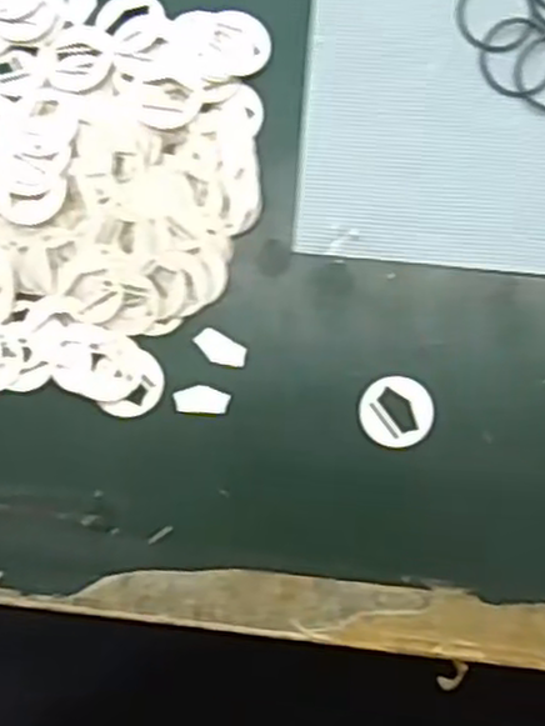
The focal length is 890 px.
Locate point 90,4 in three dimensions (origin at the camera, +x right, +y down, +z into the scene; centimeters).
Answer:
(-4.9, -9.7, 23.8)

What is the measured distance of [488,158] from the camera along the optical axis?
0.770ft

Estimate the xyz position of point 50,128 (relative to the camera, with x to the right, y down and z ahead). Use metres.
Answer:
(-0.057, -0.061, 0.229)

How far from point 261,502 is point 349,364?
0.142 feet

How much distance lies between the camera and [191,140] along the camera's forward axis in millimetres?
230

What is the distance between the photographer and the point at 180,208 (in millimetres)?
229

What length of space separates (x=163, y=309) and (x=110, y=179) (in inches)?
1.42

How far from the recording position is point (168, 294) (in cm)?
23.2

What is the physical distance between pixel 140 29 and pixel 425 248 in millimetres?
95

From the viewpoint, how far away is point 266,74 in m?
0.237

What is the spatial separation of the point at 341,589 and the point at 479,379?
0.066 meters

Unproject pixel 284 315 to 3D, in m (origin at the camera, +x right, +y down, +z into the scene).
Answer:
(0.003, -0.013, 0.236)

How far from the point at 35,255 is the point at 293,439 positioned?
0.083m

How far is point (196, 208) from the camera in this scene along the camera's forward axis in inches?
9.03

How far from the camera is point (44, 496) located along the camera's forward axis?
23.8 cm

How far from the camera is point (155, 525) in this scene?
0.774ft

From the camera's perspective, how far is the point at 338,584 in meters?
0.236
